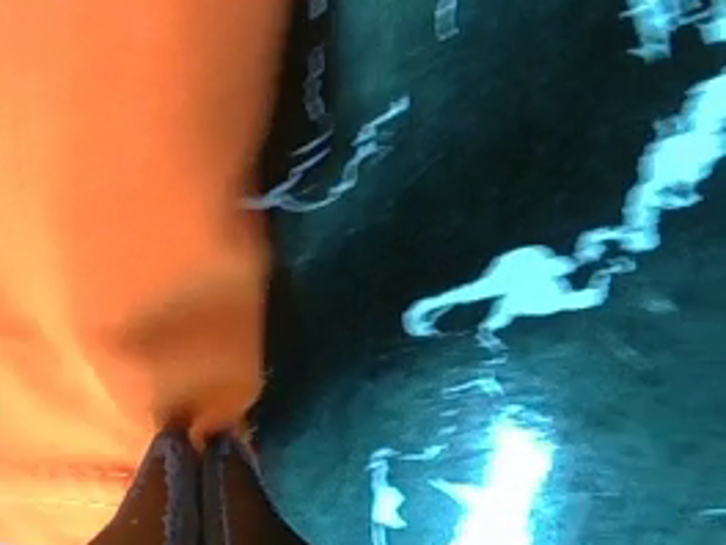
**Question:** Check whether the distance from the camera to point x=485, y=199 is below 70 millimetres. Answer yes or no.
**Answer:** no

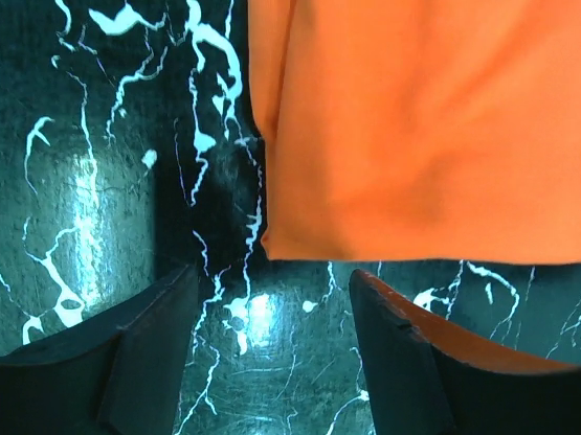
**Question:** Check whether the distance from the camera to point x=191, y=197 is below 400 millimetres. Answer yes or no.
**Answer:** yes

